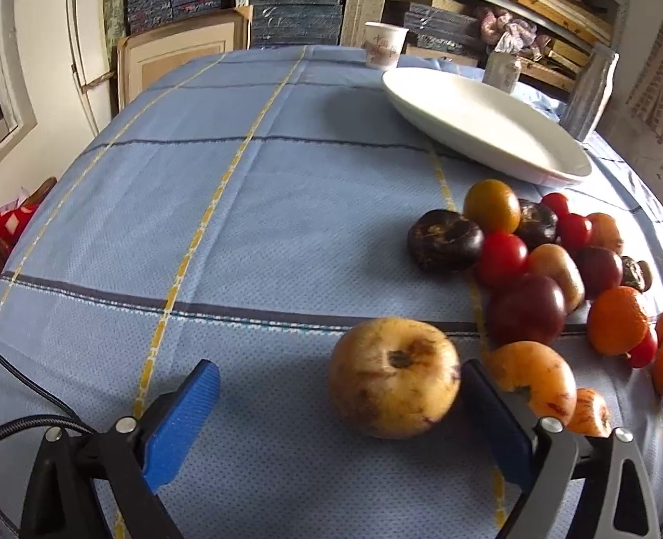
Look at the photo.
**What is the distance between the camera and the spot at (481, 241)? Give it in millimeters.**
140

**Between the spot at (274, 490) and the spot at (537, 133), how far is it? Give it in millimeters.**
445

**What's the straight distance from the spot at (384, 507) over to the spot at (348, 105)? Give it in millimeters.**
335

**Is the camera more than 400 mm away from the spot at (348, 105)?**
No

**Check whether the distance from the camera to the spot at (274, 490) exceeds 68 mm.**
Yes

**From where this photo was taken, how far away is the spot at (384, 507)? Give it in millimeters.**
82

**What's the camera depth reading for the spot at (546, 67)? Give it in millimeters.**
860

